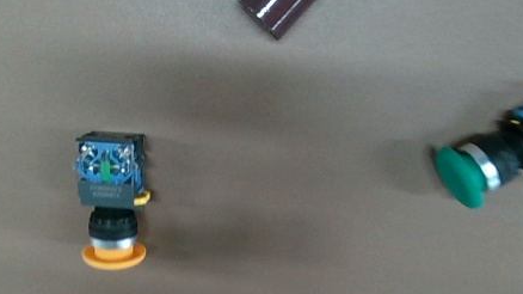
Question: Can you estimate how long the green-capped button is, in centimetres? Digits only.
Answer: 3.7

